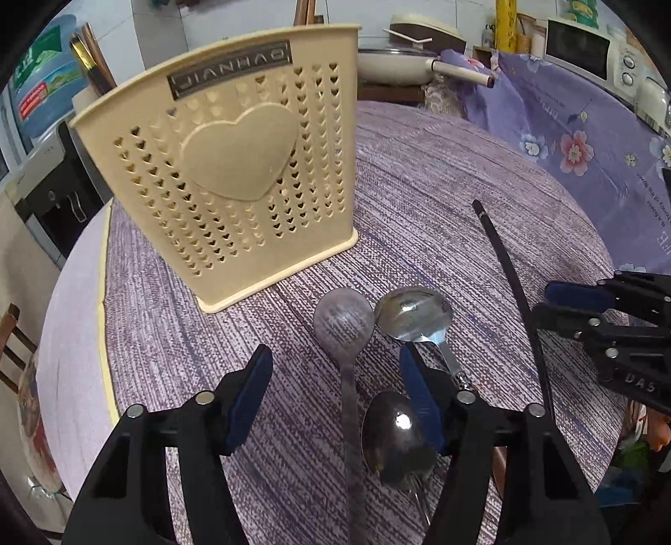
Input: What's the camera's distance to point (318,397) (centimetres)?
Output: About 13.1 cm
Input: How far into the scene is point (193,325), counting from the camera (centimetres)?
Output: About 16.3 cm
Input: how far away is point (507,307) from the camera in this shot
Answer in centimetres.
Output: About 15.2 cm
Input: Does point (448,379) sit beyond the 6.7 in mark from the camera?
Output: No
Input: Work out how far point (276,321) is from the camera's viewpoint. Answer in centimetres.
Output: About 16.1 cm
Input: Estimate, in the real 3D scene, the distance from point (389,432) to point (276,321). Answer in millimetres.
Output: About 97 mm
